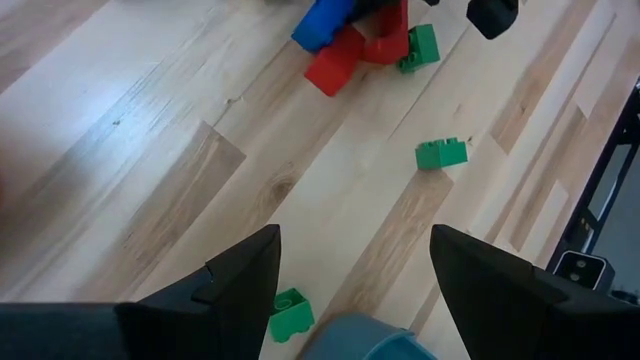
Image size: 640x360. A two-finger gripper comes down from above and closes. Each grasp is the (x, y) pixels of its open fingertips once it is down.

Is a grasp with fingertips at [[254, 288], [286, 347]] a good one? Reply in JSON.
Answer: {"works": true}

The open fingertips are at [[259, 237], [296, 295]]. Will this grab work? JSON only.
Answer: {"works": false, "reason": "finger_hits_object"}

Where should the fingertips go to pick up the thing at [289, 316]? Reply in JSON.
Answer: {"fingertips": [[280, 280], [292, 338]]}

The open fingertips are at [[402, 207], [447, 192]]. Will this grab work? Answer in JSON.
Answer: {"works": false, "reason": "misses"}

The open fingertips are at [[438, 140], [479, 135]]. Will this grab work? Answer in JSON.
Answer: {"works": false, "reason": "finger_hits_object"}

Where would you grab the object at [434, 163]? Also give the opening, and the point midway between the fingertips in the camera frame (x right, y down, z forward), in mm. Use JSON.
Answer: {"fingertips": [[428, 129], [438, 176]], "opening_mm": 46, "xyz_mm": [105, -28, 308]}

